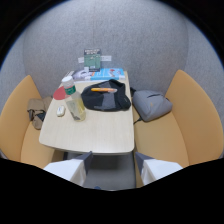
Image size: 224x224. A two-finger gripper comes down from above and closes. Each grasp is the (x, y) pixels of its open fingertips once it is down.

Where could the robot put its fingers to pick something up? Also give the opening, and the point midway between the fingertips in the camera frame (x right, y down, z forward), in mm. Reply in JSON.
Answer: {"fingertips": [[54, 113], [68, 111]], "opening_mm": 86, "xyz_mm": [-264, -2, 402]}

